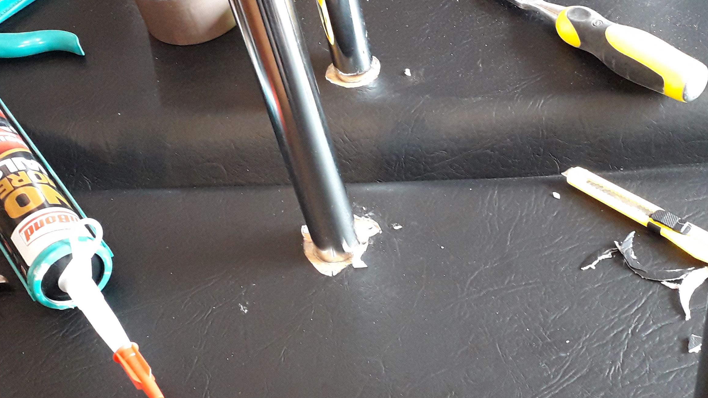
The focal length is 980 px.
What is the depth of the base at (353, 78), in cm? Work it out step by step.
Edges: (325, 77), (380, 66)
True span ≈ 4.3 cm
Span in the image = √((380 - 325)² + (77 - 66)²) = 56 px
Distance = focal length · true span / span in the image = 980 · 4.3 / 56 = 75.2 cm
